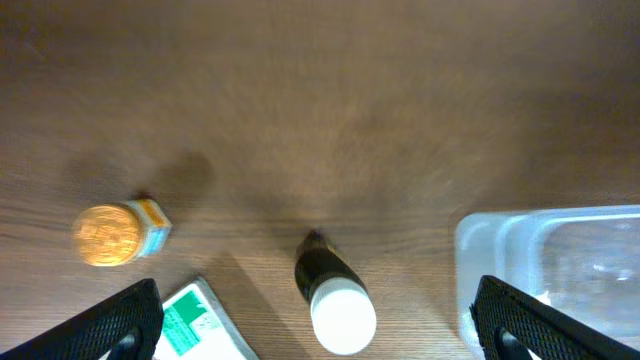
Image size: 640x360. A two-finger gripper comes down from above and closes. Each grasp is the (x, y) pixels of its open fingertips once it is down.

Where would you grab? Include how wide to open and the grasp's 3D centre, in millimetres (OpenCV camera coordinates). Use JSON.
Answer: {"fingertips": [[123, 187], [141, 272]], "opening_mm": 62, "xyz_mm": [-136, 35, 232]}

